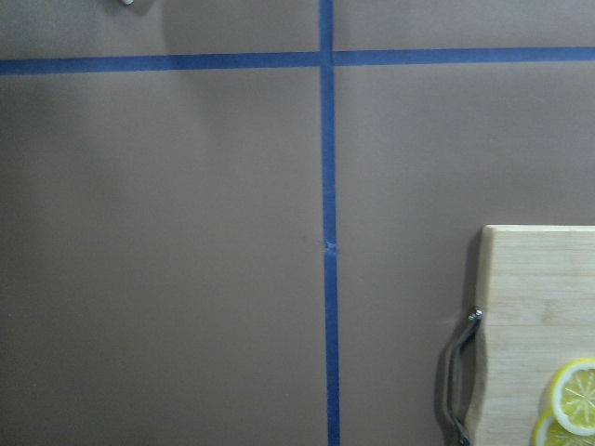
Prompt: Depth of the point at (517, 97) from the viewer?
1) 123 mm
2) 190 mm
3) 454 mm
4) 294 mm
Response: 4

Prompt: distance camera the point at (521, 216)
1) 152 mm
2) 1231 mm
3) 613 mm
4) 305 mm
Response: 4

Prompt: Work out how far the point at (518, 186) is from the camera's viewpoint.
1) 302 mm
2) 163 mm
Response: 1

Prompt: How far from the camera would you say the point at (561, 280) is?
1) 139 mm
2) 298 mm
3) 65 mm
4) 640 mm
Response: 2

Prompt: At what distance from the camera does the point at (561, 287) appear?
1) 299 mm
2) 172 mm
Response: 1

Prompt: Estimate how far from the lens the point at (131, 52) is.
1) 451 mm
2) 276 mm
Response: 2

